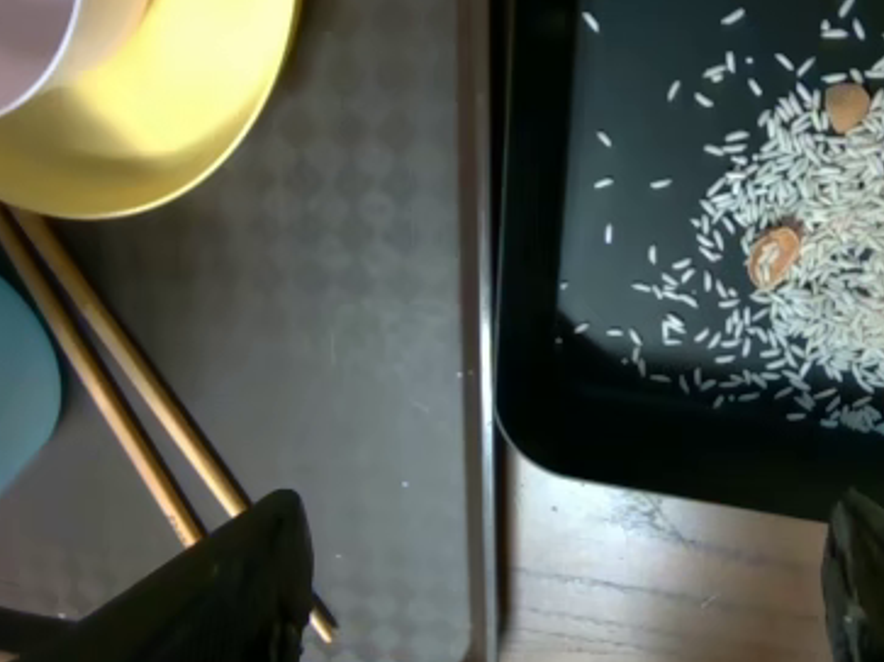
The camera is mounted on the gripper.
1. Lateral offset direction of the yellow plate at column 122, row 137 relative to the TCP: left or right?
left
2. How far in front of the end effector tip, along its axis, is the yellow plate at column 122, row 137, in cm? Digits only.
19.6
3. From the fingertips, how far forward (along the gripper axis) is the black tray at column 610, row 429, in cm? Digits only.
14.5
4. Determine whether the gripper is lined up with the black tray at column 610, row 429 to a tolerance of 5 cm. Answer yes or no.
no
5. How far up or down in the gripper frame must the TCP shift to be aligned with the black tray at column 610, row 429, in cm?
down 8.5
